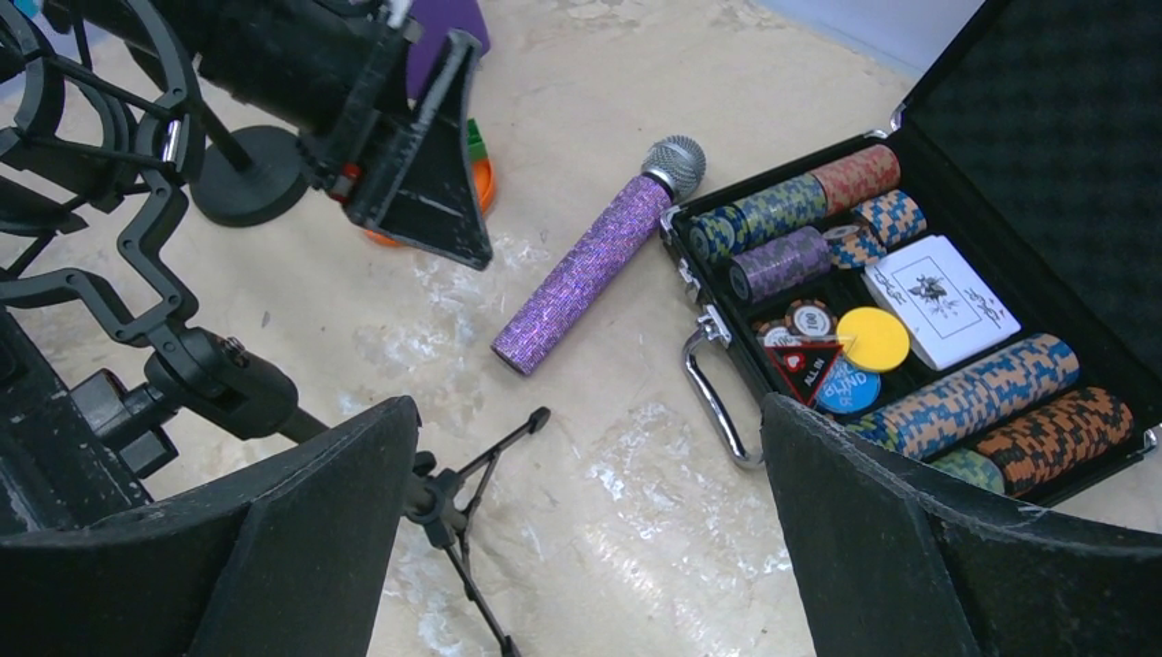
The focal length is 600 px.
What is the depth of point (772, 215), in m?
0.450
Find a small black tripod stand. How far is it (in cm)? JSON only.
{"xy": [446, 520], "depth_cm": 33.4}
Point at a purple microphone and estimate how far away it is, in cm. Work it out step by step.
Pixel: (668, 181)
Endpoints: (581, 237), (621, 268)
Size in the image = sqrt((621 - 581)**2 + (268 - 237)**2) = 51 px
True size ~ 3.9 cm
Distance from the camera = focal length * true size / size in the image = 600 * 3.9 / 51 = 45.9 cm
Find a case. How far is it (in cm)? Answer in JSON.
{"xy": [1022, 140], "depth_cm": 41.7}
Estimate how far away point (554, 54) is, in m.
0.602
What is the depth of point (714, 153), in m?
0.534
